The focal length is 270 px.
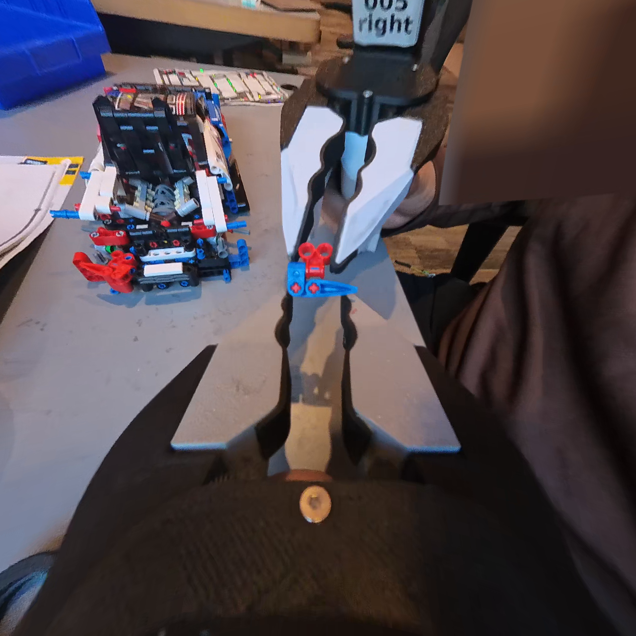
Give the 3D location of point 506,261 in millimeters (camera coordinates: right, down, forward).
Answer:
(177, -53, 251)

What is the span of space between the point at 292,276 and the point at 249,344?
0.040 m

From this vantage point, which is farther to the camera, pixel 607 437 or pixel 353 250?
pixel 607 437

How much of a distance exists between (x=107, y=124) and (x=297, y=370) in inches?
8.23

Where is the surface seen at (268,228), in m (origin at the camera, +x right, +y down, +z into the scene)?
(-0.050, -0.089, 0.267)

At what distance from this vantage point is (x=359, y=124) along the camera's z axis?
164 millimetres

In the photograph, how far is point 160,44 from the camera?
516 mm

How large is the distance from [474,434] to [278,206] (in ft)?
0.926

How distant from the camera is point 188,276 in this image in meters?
0.195

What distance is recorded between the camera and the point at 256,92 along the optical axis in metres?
0.460

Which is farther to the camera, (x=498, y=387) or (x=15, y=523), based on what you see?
(x=498, y=387)

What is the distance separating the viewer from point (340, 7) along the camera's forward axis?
1.013 m

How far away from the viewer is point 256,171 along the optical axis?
1.060ft

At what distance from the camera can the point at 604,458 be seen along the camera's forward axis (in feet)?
0.498

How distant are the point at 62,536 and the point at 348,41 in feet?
3.768

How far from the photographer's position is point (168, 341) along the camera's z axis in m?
0.186

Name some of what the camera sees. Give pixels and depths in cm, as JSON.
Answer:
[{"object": "half-built lego car", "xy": [158, 206], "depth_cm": 21.9}, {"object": "sticker sheet", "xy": [223, 84], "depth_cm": 46.4}, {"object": "grey table", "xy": [103, 361], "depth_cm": 17.2}, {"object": "blue bin", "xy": [44, 51], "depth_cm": 33.8}]

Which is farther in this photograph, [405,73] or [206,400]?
[405,73]
